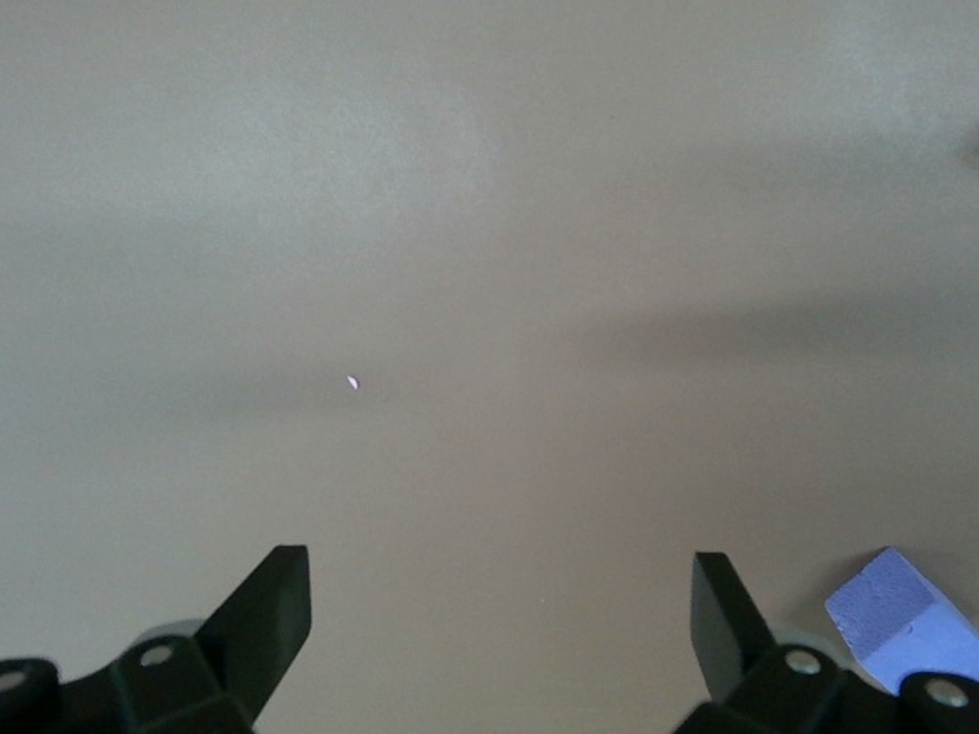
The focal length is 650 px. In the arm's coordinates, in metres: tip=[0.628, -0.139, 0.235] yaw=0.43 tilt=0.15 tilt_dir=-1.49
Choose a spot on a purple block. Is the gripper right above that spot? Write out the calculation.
Purple block: pixel (897, 623)
Where the gripper would land: (545, 350)
Gap right in the picture ≈ 0.207 m
Gap up in the picture ≈ -0.154 m
Picture right, in the arm's axes = (cos(yaw), sin(yaw)) = (cos(0.43), sin(0.43)) = (0.909, 0.417)
Picture up, in the arm's axes = (-sin(yaw), cos(yaw)) = (-0.417, 0.909)
Move = gap right × picture right + gap up × picture up = 0.207 × (0.909, 0.417) + (-0.154) × (-0.417, 0.909) = (0.252, -0.054) m
New position = tip + move = (0.628, -0.139) + (0.252, -0.054) = (0.880, -0.193) m
Length of the move = √(0.252² + (-0.054)²) = 0.258 m
Lined up (within 0.02 m)? 0.258 ≥ 0.02, so no
